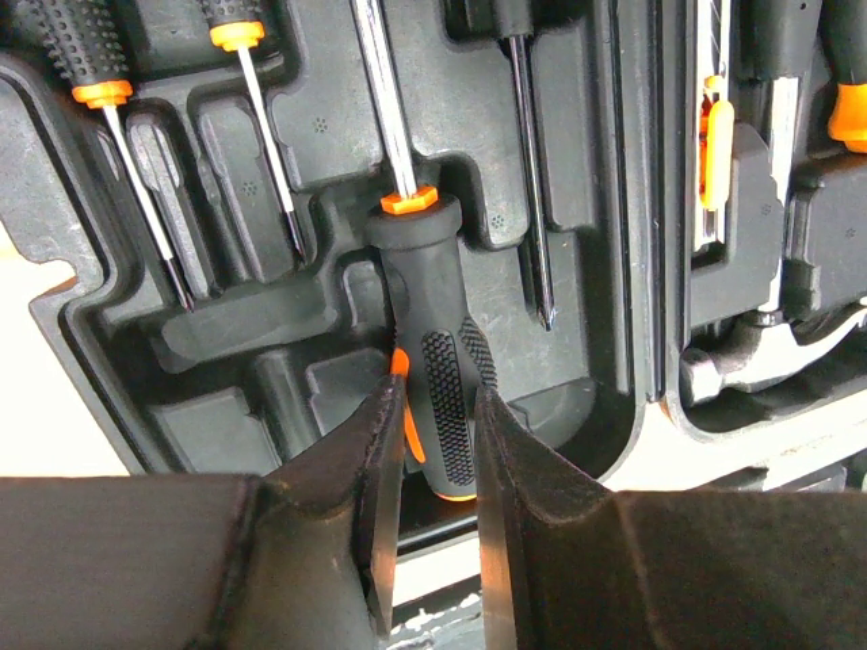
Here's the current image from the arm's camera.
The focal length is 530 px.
Distance from the fingertips to the large screwdriver at <443, 359>: 13 mm.
The Euclidean distance from the gripper fingertips to the black ribbed handle at <79, 30> is 114 mm.
